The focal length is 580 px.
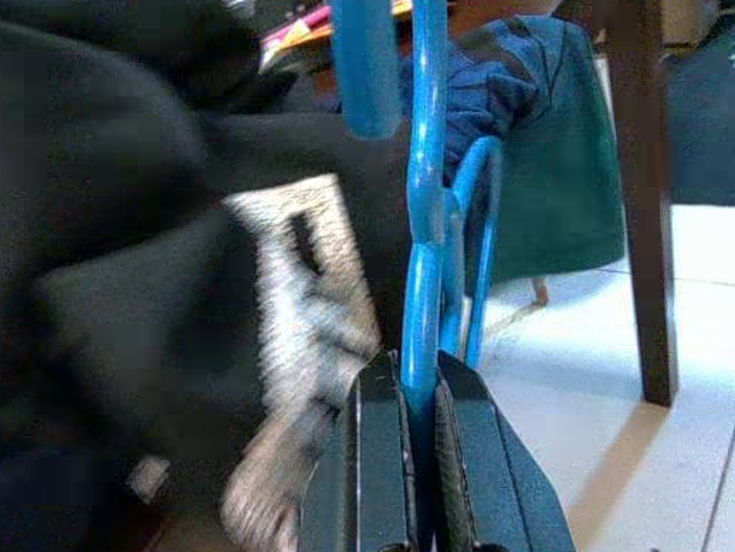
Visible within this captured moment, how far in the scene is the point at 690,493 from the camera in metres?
0.731

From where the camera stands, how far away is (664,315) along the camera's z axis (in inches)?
29.01

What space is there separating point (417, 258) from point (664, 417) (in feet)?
2.840

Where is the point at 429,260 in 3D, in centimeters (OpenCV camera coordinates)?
(1.0, -0.3, 9.6)

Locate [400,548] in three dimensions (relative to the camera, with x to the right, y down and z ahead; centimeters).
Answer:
(0.4, 3.0, 6.3)

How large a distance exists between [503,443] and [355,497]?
0.022 m

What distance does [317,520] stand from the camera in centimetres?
7.0

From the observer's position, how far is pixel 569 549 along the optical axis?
0.218 ft

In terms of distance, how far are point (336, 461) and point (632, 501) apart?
81.4 centimetres

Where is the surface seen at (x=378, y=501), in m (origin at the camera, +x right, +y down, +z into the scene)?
(0.001, 0.027, 0.068)

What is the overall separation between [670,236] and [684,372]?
296mm

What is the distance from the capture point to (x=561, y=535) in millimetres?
68

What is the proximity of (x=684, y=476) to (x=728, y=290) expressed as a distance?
34.4 cm

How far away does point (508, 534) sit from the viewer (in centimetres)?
6.5

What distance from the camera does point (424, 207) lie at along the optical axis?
0.306 feet

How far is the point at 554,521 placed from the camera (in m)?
0.069

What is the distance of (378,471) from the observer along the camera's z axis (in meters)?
0.072
